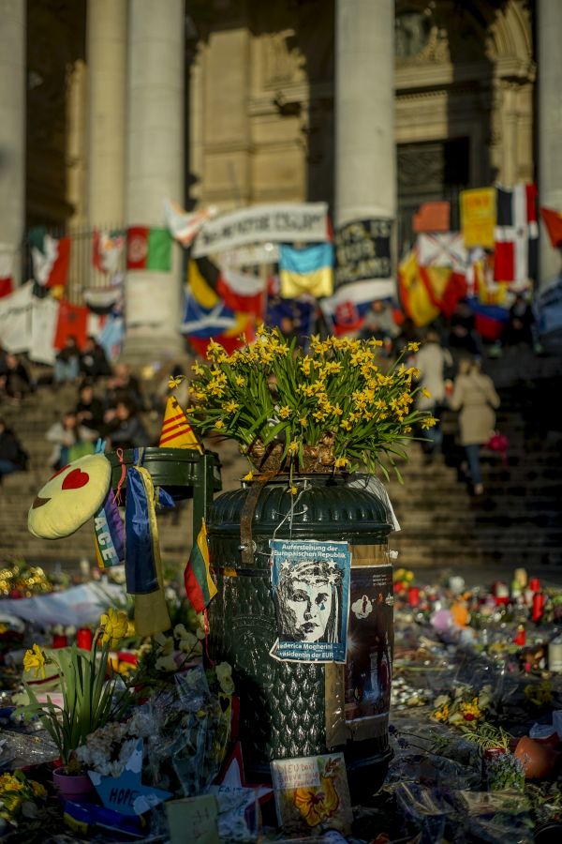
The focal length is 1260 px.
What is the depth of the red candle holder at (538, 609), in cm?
1089.1
